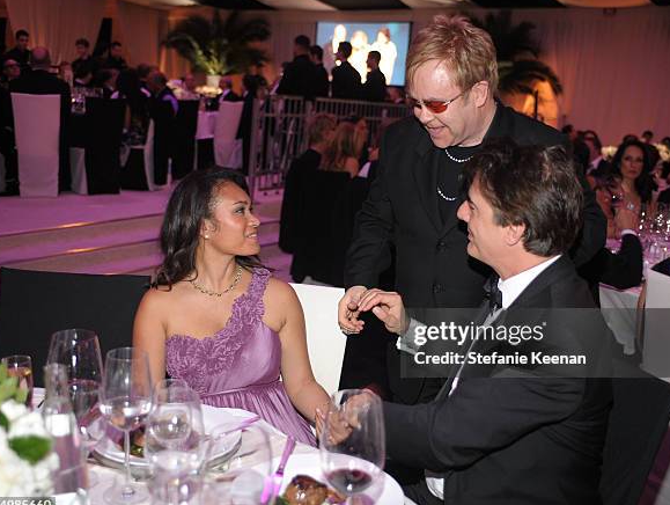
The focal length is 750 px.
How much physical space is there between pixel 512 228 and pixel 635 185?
4.42 m

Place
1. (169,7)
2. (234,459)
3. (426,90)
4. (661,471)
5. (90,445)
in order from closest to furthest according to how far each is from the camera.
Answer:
1. (234,459)
2. (90,445)
3. (426,90)
4. (661,471)
5. (169,7)

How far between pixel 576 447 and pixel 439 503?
0.44 metres

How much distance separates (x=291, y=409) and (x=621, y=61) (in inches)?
625

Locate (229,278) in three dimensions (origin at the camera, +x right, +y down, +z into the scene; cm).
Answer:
(-35, 9, 250)

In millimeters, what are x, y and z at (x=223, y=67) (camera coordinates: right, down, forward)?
(-2970, -4935, 20159)

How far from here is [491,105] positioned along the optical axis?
246 centimetres

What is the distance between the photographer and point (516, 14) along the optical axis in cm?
1699

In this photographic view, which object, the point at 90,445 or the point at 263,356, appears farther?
the point at 263,356

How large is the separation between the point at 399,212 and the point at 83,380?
1426 millimetres

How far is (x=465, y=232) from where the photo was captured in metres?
2.53

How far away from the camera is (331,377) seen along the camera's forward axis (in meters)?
2.58

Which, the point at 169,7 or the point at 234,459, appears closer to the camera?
the point at 234,459

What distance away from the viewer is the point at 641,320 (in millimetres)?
3281

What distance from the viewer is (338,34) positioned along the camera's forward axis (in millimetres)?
19591

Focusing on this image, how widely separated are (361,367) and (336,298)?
2.55m

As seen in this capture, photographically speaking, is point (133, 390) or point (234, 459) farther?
point (133, 390)

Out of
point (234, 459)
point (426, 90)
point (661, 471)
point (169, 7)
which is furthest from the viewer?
point (169, 7)

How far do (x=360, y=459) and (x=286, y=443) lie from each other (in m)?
0.47

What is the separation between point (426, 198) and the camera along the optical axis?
262 cm

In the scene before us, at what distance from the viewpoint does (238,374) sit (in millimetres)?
2408

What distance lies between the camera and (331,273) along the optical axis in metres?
6.28

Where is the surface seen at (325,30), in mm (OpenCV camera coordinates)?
(-245, -5875, 19983)
